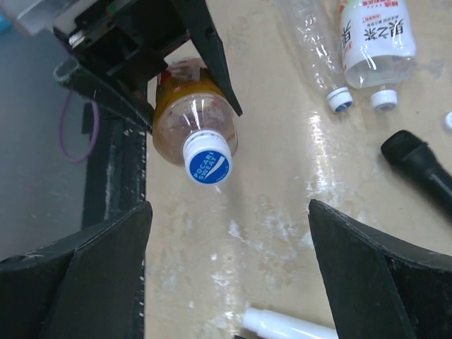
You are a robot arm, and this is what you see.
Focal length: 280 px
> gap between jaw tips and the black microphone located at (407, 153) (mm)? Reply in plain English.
Measured from the fingertips, the black microphone located at (407, 153) is 276 mm away.
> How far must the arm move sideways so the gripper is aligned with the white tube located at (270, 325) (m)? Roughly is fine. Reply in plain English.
The TCP must translate sideways to align with the white tube located at (270, 325), by 0.05 m to the right.
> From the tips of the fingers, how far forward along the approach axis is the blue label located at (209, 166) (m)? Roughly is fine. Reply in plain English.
Counting only the direction the gripper points, the blue label located at (209, 166) is ahead of the jaw tips by 0.03 m.
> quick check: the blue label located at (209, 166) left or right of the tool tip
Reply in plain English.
To center on the blue label located at (209, 166), the arm must translate left.
